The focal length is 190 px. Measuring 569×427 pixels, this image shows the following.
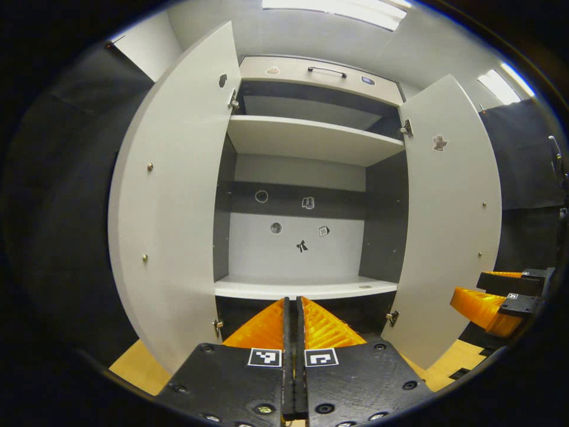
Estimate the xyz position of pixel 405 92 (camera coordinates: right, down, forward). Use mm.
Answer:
(360, -428, 378)

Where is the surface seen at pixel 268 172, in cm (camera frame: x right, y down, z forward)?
(-5.3, -15.5, 61.4)

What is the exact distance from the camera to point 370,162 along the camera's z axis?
0.57 m

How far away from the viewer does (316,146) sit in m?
0.49

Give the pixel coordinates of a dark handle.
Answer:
(326, 72)

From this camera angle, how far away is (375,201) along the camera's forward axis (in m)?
0.58

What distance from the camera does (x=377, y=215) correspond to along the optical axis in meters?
0.56

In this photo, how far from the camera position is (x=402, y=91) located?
380mm

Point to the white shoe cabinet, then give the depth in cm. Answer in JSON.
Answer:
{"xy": [307, 139], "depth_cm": 45.0}

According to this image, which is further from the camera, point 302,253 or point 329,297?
point 302,253

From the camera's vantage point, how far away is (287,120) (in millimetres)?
369

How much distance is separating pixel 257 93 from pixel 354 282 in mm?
677

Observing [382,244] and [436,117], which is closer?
[436,117]

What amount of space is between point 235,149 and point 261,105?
17.7 cm

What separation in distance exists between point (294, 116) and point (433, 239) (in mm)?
572

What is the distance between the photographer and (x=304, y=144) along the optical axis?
19.13 inches

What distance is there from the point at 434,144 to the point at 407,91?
0.29 metres

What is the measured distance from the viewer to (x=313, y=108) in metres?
0.49

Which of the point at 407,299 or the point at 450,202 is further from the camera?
the point at 407,299
